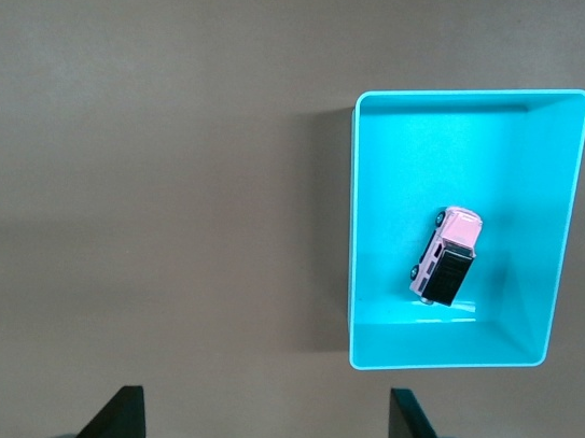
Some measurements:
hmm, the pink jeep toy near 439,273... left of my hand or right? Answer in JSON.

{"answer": "right"}

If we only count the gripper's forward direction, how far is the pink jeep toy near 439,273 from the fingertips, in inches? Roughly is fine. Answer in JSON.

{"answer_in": 13}

